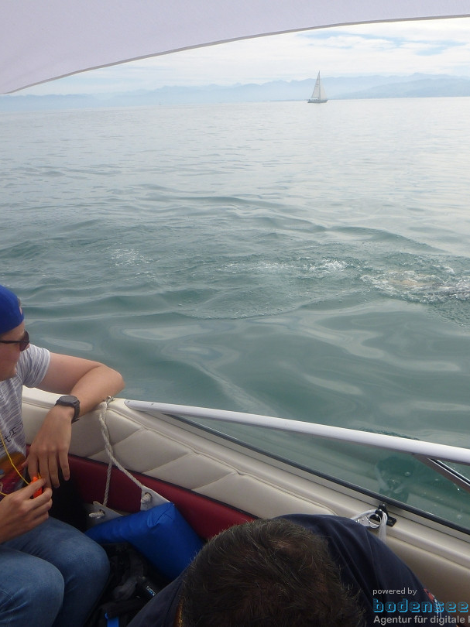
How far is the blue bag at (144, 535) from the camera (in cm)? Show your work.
Edge pixels: (96, 524), (185, 568)
True size ≈ 33.1 cm
Size in pixels = √((185 - 96)² + (568 - 524)²) = 99 px
Focal length ≈ 560 px
Distance from the camera = focal length × true size / size in pixels = 560 × 33.1 / 99 = 187.2 cm
